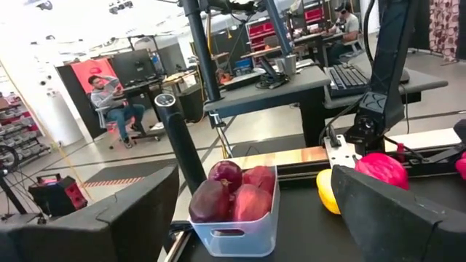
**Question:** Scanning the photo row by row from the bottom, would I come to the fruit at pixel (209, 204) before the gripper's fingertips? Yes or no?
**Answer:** Yes

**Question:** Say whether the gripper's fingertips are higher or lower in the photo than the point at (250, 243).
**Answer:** Higher

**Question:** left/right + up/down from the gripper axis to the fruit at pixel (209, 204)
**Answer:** 5.1 centimetres to the left / 17.5 centimetres down

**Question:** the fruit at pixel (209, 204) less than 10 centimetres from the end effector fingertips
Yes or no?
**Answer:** No

